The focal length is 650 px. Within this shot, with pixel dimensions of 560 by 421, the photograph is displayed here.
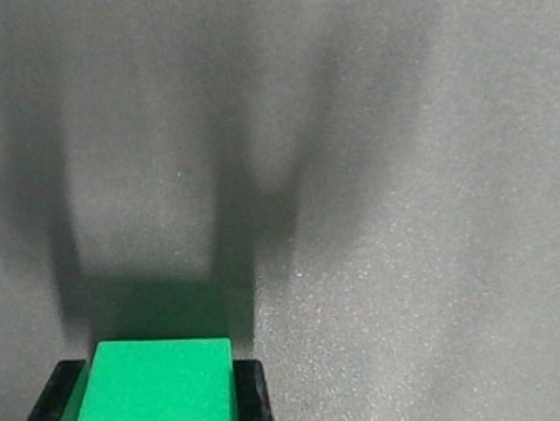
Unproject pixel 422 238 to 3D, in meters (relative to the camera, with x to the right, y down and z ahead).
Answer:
(0.033, 0.006, 0.156)

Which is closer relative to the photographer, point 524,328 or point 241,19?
point 241,19

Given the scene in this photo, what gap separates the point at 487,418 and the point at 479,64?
93 millimetres

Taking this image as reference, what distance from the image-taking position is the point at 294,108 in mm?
142

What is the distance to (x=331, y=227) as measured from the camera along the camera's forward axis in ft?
0.505

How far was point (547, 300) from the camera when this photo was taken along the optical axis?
0.163 m

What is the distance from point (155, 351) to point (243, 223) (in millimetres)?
37

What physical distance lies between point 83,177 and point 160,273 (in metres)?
0.031

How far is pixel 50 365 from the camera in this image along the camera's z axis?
168mm

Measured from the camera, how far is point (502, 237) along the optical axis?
15.6 centimetres

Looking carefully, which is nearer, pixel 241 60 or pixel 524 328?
pixel 241 60

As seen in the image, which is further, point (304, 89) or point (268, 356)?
point (268, 356)

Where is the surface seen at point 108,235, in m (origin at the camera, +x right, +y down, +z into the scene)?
(-0.042, 0.006, 0.153)

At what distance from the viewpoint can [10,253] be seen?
0.154m

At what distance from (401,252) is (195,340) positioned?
54mm

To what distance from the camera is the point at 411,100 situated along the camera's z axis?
142 mm

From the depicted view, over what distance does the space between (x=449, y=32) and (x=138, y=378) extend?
0.101 m

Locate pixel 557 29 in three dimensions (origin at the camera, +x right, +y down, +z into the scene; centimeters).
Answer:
(5.6, -3.7, 13.7)

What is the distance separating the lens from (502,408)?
176 mm

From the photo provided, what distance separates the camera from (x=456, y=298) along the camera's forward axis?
0.162 metres

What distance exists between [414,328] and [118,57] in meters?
0.097
